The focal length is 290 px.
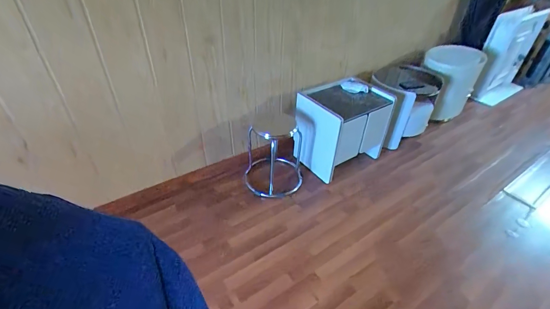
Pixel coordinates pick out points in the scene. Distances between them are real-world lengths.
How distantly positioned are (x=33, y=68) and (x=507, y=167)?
2.750m

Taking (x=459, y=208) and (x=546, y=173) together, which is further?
(x=546, y=173)

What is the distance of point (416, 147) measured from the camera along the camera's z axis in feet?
6.949

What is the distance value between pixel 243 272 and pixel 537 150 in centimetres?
228.3

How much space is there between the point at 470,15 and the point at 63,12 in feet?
8.472

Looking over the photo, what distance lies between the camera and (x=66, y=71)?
1.344 m

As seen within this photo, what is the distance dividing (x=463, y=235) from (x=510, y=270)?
0.241m

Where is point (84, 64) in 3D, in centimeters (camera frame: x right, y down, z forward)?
(-83.9, -39.5, 129.9)

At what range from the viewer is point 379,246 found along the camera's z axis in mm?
1479

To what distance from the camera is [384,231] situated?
154.4 centimetres

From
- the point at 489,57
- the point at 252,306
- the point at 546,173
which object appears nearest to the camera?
the point at 252,306

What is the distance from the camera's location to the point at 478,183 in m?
1.886

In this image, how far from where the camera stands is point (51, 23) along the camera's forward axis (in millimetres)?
1201

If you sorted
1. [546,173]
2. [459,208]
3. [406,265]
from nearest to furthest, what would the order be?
[406,265] → [459,208] → [546,173]

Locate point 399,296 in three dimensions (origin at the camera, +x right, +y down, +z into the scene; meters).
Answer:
(0.555, 0.635, 1.314)

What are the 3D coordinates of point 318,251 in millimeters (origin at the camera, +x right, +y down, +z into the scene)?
(222, 492, 1493)

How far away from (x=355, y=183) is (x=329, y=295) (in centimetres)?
75.1

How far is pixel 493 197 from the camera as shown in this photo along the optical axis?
1813mm

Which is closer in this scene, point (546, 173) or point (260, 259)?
point (260, 259)

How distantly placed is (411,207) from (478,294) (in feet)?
1.592

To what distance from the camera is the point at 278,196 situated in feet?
5.871

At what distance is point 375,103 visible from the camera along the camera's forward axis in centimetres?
184.7

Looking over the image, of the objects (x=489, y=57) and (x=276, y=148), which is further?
(x=489, y=57)
